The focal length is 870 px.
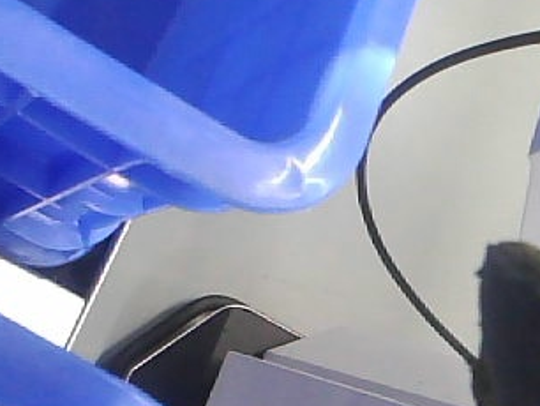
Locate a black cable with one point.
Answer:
[394,270]

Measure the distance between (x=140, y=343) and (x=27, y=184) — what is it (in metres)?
1.021

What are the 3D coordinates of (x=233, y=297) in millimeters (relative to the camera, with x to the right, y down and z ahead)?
(-54, 138, 1308)

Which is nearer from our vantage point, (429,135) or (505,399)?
(505,399)

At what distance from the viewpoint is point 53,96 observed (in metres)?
0.156

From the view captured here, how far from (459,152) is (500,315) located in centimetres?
149.3

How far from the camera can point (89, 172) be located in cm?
20.9

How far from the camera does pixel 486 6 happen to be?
165.9 cm

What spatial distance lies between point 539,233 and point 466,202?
109.1 cm

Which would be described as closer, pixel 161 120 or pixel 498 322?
pixel 498 322

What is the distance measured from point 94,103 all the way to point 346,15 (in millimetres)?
73

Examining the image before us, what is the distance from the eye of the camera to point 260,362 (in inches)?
38.38

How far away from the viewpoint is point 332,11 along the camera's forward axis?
213 millimetres

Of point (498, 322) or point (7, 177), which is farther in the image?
point (7, 177)

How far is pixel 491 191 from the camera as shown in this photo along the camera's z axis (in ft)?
5.192

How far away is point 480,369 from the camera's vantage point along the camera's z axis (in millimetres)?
122

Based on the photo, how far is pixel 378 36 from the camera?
0.670 feet

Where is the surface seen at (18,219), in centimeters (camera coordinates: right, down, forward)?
(-7.9, 0.5, 27.2)
